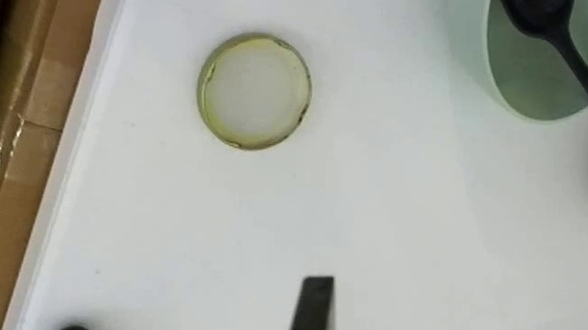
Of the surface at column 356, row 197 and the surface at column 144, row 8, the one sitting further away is the surface at column 356, row 197.
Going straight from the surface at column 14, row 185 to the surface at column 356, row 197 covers 0.207 m.
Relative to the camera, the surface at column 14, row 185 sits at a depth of 0.399 m.
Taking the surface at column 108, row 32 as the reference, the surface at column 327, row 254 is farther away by 0.107 m.
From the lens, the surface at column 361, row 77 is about 0.426 m away.
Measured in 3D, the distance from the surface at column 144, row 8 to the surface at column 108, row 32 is 0.022 m.
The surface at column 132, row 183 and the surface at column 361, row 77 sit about 0.152 m from each other.
